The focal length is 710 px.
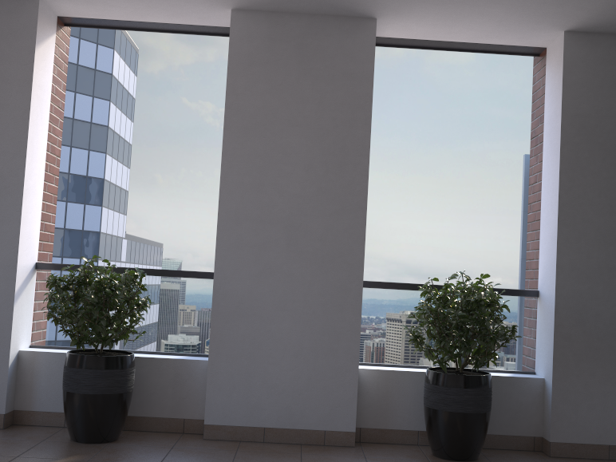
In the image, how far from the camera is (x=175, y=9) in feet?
16.2

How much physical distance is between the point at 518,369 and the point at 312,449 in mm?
1621

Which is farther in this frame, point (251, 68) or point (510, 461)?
point (251, 68)

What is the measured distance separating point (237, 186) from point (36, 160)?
4.71 ft

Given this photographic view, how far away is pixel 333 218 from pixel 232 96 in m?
1.07

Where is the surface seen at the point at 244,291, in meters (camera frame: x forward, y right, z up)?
(4.73, -0.42, -0.40)

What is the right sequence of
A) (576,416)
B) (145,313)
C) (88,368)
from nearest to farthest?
(88,368) → (576,416) → (145,313)

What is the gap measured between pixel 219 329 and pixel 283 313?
44cm

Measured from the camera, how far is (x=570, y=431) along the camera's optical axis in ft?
15.4

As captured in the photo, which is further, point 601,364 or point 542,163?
point 542,163

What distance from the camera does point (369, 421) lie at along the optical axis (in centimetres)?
482

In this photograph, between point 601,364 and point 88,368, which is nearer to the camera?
point 88,368

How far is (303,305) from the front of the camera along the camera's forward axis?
15.5 feet

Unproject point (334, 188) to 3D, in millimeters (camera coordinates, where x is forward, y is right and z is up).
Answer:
(4781, 181, 286)

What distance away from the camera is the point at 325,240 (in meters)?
4.76

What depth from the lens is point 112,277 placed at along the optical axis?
4.38 m

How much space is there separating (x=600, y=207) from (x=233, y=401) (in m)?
2.80

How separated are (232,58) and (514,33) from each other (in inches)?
78.3

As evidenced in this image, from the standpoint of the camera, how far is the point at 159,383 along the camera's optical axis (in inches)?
190

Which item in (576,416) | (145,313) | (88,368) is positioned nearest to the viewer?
(88,368)

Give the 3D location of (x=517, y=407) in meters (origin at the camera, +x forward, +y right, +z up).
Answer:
(4.83, 1.44, -1.21)

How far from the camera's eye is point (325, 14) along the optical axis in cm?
485

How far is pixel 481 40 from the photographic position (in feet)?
16.9
